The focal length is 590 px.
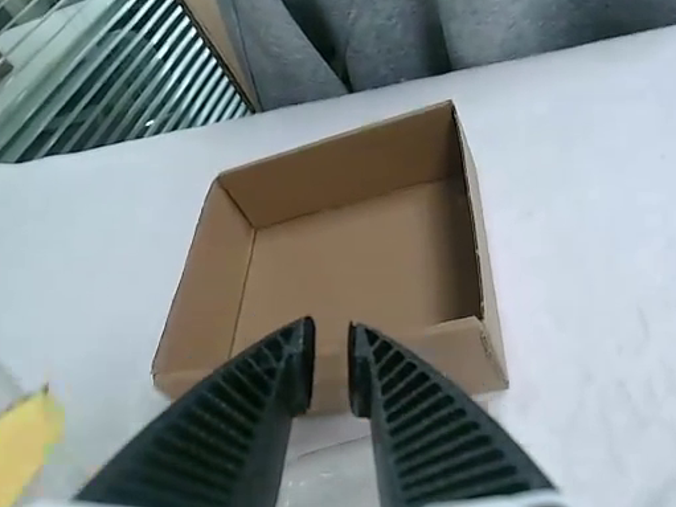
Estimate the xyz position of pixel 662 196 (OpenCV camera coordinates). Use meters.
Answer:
(0.185, -0.033, 0.338)

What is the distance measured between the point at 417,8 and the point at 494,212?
0.201m

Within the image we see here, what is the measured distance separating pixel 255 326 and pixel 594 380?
0.650 ft

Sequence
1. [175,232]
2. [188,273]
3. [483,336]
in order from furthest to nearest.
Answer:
[175,232], [188,273], [483,336]

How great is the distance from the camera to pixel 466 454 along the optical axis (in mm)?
92

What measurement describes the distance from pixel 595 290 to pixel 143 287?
0.313 metres

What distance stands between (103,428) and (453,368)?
229 millimetres

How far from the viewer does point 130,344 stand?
1.351ft

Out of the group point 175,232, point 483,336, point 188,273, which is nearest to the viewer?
point 483,336

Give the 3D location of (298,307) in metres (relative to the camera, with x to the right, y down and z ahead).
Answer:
(-0.025, 0.034, 0.373)

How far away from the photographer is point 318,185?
1.331 feet

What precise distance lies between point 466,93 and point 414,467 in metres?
0.426

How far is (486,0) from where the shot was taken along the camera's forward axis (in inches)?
17.61

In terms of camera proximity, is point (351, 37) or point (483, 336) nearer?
point (483, 336)

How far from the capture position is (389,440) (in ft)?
0.325

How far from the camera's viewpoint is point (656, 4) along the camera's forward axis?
42.1cm

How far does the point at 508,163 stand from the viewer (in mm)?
402

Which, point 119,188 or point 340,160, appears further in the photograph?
point 119,188

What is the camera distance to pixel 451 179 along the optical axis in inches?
15.50

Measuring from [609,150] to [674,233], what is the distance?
0.271 feet

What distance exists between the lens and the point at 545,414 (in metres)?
0.275

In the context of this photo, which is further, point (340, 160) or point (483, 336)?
point (340, 160)

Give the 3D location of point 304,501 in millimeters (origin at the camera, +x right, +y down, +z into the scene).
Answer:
(-15, 113, 274)
